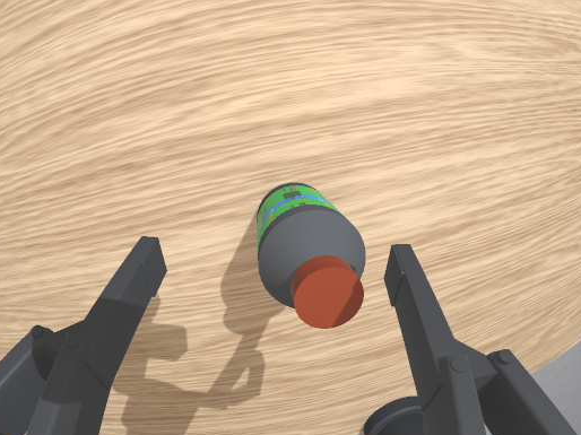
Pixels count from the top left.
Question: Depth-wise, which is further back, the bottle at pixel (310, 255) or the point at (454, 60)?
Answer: point at (454, 60)

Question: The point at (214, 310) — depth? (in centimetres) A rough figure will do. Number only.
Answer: 27

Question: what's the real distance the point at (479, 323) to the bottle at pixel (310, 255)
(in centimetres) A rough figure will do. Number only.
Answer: 29

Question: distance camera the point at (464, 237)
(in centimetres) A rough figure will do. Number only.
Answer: 28

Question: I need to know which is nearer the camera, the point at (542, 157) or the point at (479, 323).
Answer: point at (542, 157)

